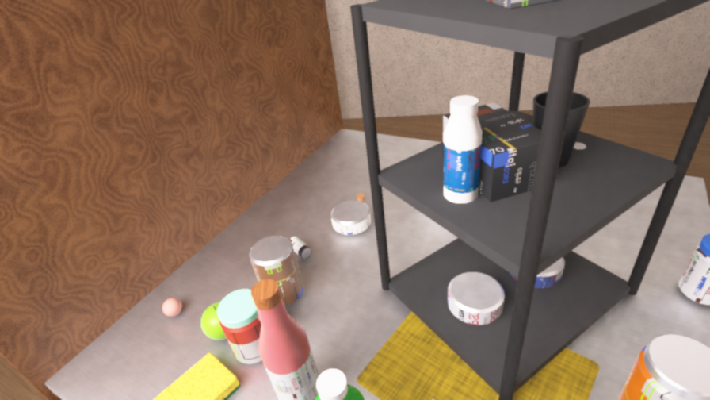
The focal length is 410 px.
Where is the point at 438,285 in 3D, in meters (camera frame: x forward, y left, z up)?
(0.701, -0.144, -0.146)

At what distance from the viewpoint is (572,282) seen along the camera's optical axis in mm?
672

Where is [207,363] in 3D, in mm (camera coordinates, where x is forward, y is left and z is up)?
(618, 224, -247)

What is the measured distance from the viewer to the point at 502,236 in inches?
17.84

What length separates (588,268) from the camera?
0.69 metres

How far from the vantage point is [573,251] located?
0.73m

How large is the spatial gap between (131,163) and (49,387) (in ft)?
1.24

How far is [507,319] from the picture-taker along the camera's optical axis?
62.9 centimetres

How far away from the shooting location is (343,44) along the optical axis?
2693 mm

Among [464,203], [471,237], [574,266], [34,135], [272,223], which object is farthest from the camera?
[272,223]

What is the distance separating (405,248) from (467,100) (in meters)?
0.41

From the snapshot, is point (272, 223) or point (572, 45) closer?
point (572, 45)

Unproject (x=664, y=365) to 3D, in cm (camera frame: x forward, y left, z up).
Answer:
(41.5, -31.5, -16.8)

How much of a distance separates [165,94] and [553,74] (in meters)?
0.67

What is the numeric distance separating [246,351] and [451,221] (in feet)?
1.20

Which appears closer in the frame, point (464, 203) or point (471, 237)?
point (471, 237)

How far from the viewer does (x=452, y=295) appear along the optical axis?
63.6 centimetres

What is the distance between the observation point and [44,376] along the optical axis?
65.2cm

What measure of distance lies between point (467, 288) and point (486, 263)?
0.11m

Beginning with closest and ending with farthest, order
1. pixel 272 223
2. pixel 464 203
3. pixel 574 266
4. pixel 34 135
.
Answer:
pixel 464 203 < pixel 34 135 < pixel 574 266 < pixel 272 223

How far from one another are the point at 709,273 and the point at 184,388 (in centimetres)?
78.3

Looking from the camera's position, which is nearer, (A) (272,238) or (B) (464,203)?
(B) (464,203)

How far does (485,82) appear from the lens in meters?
2.70
